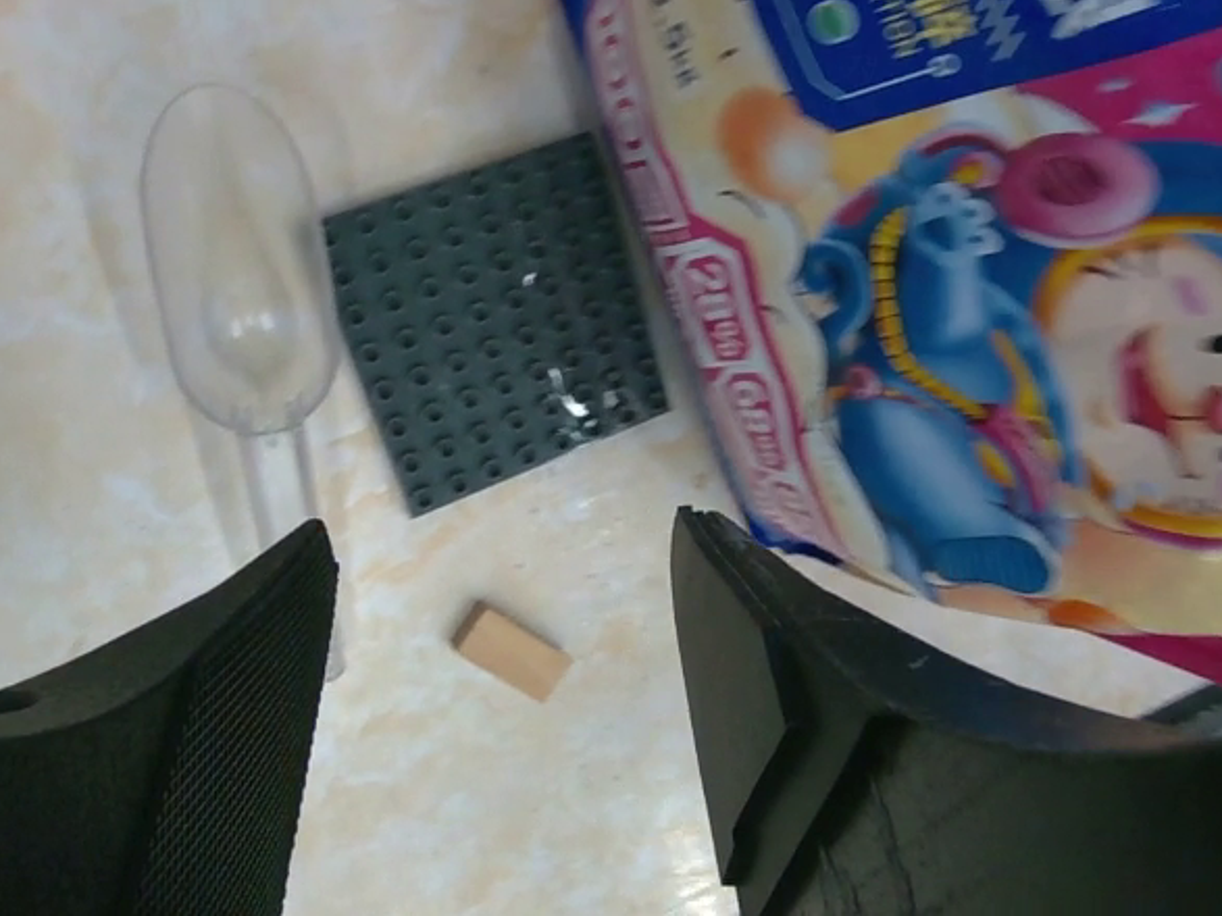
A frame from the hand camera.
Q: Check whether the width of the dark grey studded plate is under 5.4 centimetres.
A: no
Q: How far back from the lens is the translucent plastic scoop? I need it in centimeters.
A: 35 centimetres
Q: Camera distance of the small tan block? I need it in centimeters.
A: 39 centimetres
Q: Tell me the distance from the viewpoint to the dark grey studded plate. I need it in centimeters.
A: 37 centimetres
